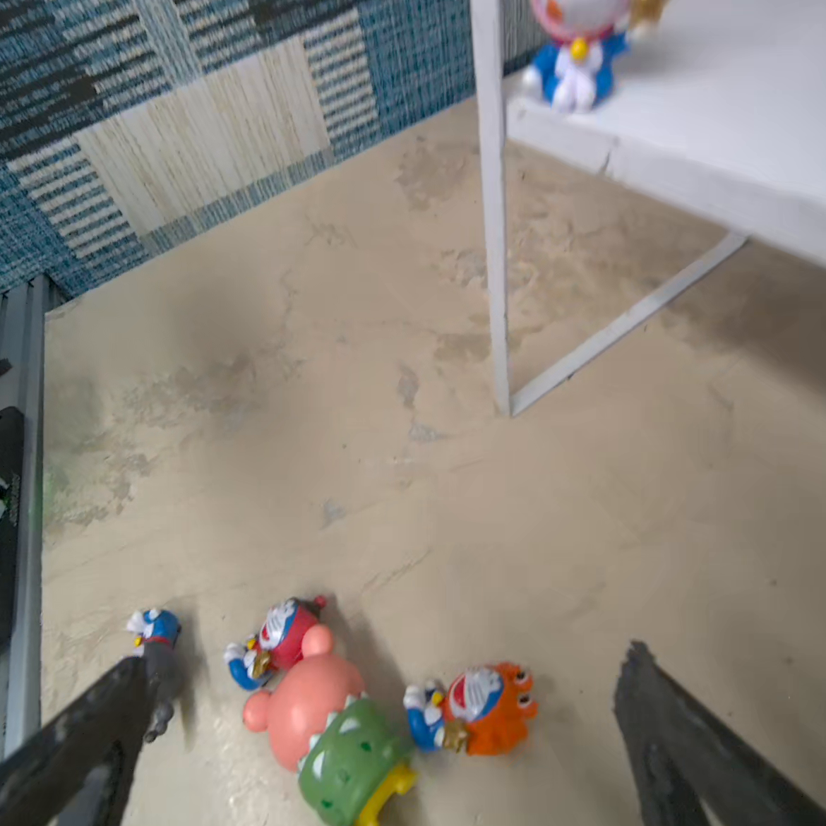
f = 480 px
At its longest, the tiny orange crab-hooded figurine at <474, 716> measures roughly 49 mm.
